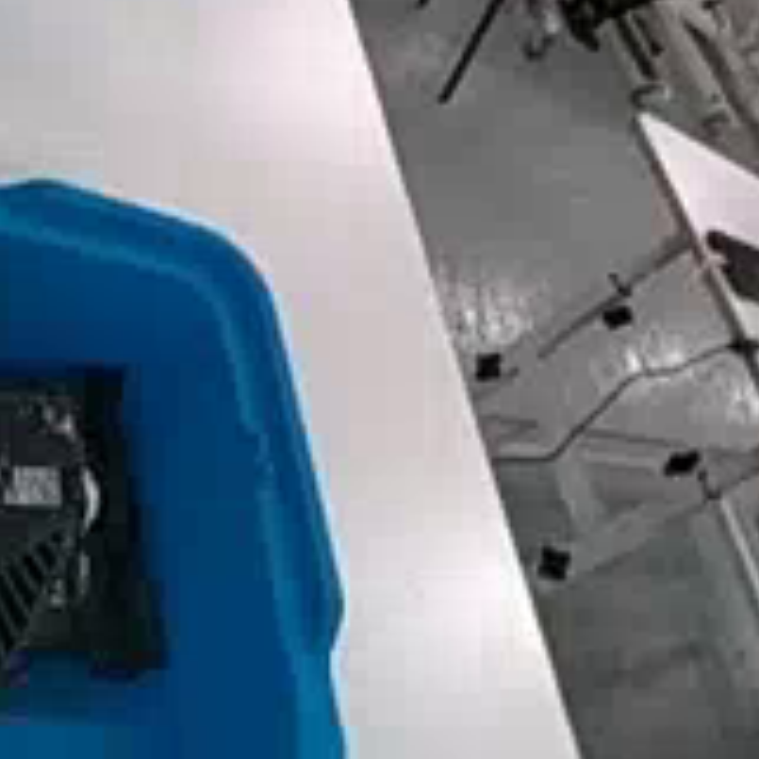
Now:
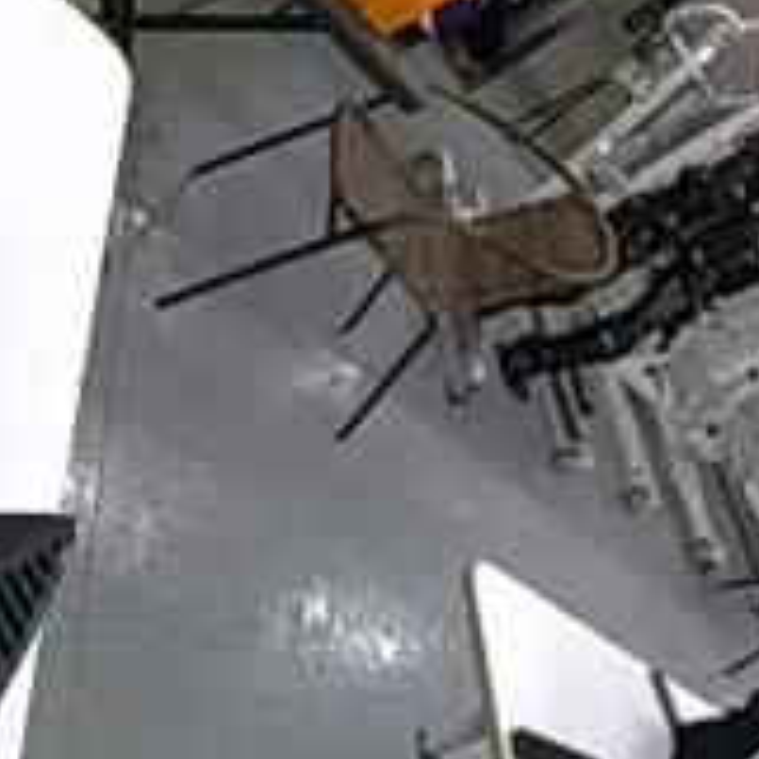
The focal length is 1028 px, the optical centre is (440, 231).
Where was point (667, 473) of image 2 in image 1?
[739, 100]
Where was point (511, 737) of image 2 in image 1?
[708, 238]
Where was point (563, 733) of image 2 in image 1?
[746, 234]
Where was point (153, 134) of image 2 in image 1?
out of view
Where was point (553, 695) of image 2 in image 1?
[728, 212]
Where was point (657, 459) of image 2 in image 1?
[729, 88]
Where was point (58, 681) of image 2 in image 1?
hidden
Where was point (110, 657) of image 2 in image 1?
hidden
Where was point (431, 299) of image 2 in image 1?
out of view
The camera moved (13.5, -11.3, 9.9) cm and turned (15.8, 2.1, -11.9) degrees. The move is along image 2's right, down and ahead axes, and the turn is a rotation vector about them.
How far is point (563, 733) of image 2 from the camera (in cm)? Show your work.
Same point in image 1: (746, 234)
Lens distortion: small
Without the rotation = (746, 234) rotated by (-15.8, -2.1, 11.9) degrees = (681, 585)
Disparity in y = 585 − 733 = -148 px
Pixels from centre = 585 − 231 = 354 px
Depth = (focal length × move down − pixels from centre × move ahead) ÷ disparity = (1028 × (-11.3) − 354 × 9.9) ÷ (-148) = (-11616.4 − 3504.6) ÷ (-148) = -15121 ÷ (-148) = 102.2 cm
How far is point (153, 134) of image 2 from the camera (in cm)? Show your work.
Same point in image 1: out of view, so can't triangulate
Depth ≈ 238.1 cm
